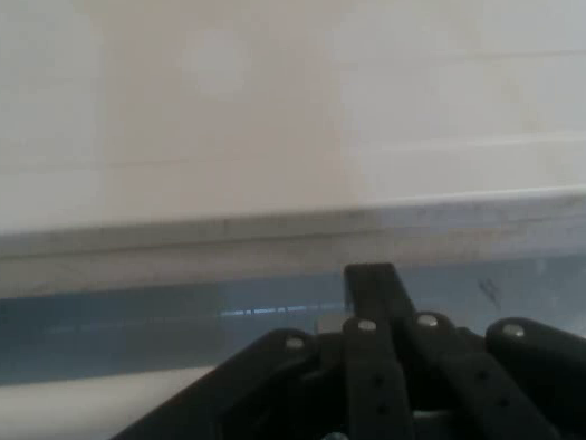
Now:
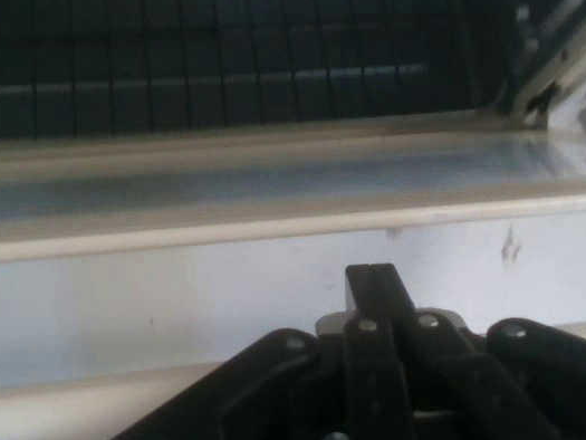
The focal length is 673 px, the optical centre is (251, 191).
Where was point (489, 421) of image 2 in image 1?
on the gripper
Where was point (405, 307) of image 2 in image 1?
on the gripper
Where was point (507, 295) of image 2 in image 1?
out of view
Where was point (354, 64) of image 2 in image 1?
hidden
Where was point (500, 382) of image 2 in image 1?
on the gripper
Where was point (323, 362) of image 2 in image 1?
on the gripper
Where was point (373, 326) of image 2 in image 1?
on the gripper
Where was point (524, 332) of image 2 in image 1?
on the gripper
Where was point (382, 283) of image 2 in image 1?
on the gripper
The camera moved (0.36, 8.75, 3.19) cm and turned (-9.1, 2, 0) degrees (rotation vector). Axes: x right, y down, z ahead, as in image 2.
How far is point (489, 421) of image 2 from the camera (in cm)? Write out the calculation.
Same point in image 1: it moves with the camera, so can't triangulate
Depth by eye: about 9.9 cm
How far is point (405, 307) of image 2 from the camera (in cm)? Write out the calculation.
Same point in image 1: it moves with the camera, so can't triangulate
Depth by eye: about 14.5 cm
